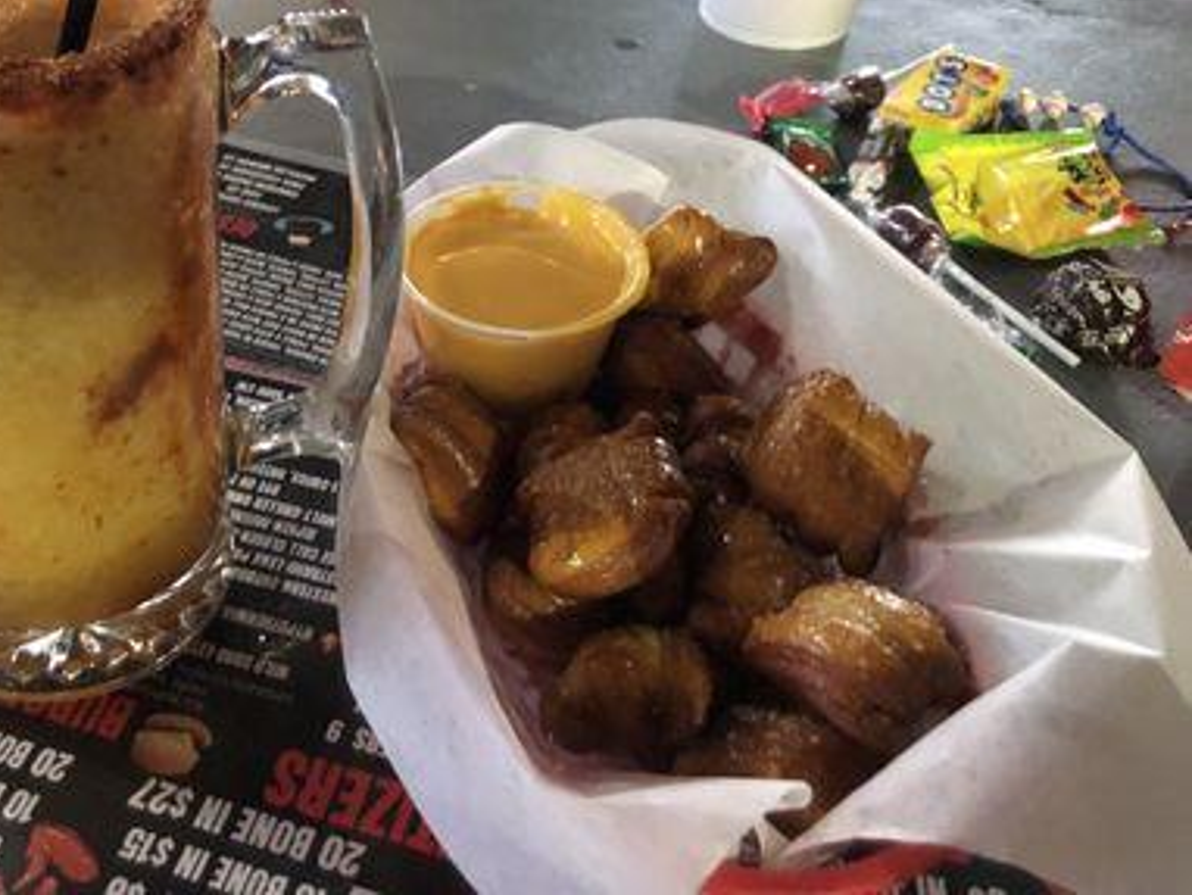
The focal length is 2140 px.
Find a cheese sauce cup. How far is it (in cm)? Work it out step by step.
Location: (519, 288)
Edge pixels: (407, 294), (647, 279)
Size in the image = √((647 − 407)² + (294 − 279)²) = 240 px
Real size ≈ 6.7 cm
Depth = focal length × real size / size in the image = 2140 × 6.7 / 240 = 59.7 cm
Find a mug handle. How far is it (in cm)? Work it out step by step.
Location: (372, 204)
Edge pixels: (326, 10), (344, 466)
Size in the image = √((344 − 326)² + (466 − 10)²) = 456 px
Real size ≈ 10.9 cm
Depth = focal length × real size / size in the image = 2140 × 10.9 / 456 = 51.2 cm
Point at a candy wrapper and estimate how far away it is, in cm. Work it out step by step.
Location: (1028, 191)
Edge pixels: (915, 163), (1162, 235)
Size in the image = √((1162 − 915)² + (235 − 163)²) = 257 px
Real size ≈ 8.3 cm
Depth = focal length × real size / size in the image = 2140 × 8.3 / 257 = 69.1 cm
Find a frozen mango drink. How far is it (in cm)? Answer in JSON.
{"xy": [42, 257], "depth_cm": 46.7}
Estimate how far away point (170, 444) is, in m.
0.513
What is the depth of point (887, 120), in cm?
74.1
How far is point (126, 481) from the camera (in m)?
0.506
